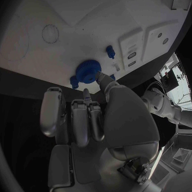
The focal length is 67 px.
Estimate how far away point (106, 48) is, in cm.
11.8
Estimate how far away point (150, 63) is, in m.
0.250
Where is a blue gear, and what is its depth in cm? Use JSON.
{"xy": [89, 70], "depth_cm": 13.6}
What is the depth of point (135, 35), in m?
0.099
